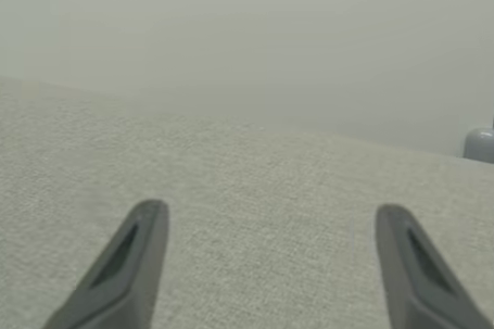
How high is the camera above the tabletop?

roughly 0.167 m

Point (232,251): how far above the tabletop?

roughly 0.000 m

